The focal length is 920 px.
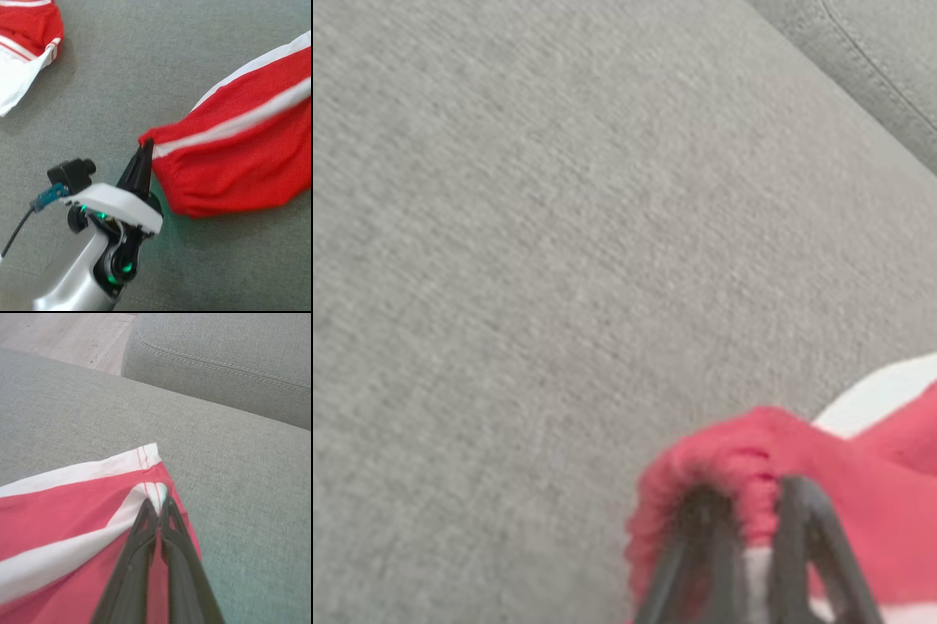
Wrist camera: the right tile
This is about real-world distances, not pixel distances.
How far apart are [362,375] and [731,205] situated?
115 mm

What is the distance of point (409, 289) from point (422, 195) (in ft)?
0.07

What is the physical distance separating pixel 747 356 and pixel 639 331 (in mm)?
28

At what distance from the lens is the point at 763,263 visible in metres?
0.23

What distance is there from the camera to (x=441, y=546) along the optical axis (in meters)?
0.14

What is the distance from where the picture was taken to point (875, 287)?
257mm

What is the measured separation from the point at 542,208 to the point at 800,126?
5.12 inches

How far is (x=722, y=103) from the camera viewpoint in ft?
0.87

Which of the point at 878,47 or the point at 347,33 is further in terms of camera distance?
the point at 878,47

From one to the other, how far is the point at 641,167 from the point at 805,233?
0.179ft

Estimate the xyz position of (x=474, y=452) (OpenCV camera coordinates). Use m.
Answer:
(-0.024, 0.023, 0.153)

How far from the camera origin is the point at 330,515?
135 mm

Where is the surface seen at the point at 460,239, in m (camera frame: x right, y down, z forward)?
(-0.029, -0.013, 0.177)

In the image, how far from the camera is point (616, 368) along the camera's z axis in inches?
7.07

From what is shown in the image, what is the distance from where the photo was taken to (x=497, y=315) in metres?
0.17

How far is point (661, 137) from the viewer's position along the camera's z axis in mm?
234

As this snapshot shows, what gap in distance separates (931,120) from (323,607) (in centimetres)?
46.1

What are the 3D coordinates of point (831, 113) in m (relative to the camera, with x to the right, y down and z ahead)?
(0.073, -0.069, 0.323)

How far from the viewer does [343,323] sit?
0.504 ft
